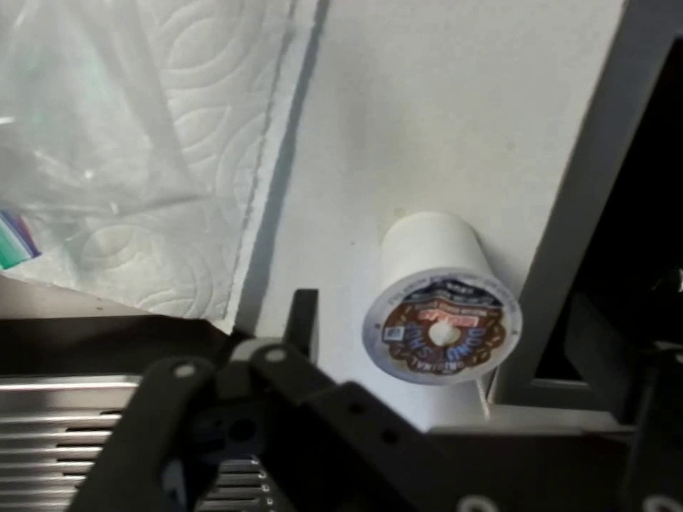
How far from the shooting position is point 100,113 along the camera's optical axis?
0.169m

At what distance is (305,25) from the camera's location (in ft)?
0.501

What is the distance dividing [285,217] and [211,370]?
0.297ft

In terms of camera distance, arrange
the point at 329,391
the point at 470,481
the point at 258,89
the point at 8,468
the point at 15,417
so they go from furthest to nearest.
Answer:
the point at 8,468
the point at 15,417
the point at 258,89
the point at 329,391
the point at 470,481

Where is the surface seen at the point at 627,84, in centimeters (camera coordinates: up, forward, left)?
(5.3, 16.0, -8.8)

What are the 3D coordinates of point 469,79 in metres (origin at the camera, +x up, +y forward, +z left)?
(0.055, 0.161, -0.040)

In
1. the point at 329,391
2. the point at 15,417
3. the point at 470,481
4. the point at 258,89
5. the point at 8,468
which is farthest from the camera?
the point at 8,468

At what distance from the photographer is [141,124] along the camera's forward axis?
0.559 feet

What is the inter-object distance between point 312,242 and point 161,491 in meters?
0.128

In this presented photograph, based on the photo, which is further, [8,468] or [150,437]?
[8,468]

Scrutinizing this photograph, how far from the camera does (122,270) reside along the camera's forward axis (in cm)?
20.1

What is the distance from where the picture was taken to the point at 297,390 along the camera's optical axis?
0.103 metres

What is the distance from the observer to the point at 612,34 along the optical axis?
6.00 inches

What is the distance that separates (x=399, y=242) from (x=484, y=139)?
0.045 m

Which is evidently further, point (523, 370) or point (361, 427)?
point (523, 370)

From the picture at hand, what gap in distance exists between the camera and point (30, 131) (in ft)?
0.566

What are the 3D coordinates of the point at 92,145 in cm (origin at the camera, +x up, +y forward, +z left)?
(3.7, 17.5, 8.3)

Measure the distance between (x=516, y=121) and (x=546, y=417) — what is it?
0.163 metres

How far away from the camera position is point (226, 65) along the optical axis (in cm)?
15.9

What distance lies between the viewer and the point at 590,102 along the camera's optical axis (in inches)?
6.46

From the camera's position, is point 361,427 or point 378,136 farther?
point 378,136

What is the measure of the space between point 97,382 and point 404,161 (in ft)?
0.456

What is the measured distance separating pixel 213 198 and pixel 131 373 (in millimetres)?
74
